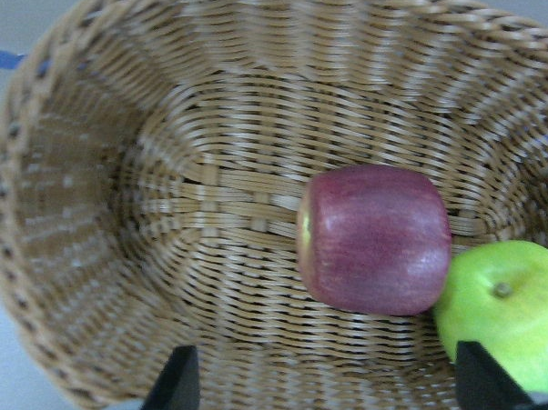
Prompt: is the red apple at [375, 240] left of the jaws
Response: No

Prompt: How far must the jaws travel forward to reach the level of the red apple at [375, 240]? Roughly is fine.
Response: About 0.05 m

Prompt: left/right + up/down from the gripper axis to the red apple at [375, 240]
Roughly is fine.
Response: 0.03 m right, 0.03 m up

